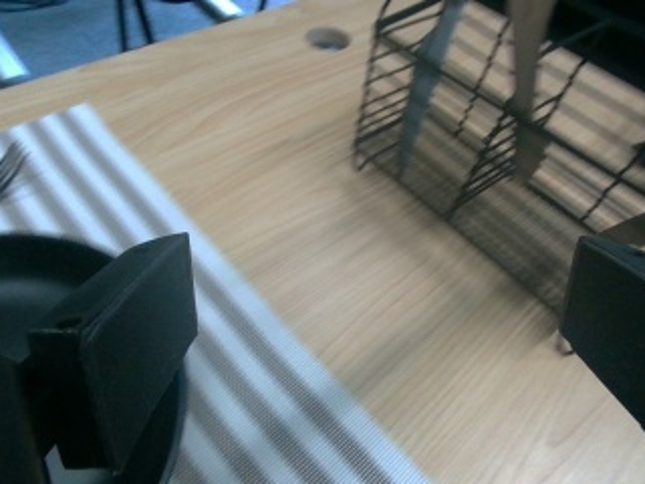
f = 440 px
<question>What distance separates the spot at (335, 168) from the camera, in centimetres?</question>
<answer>35.5 cm, roughly.</answer>
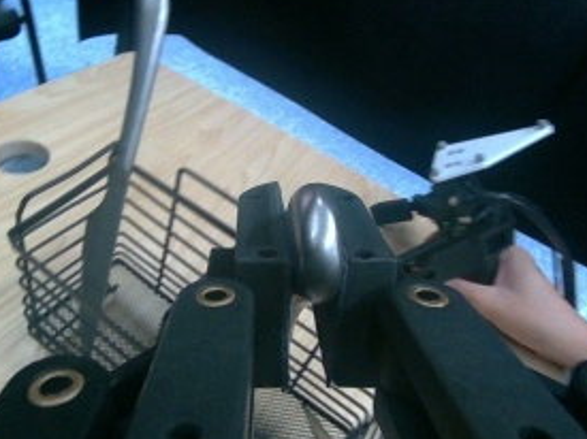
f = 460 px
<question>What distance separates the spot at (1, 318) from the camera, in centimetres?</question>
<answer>30.7 cm, roughly.</answer>
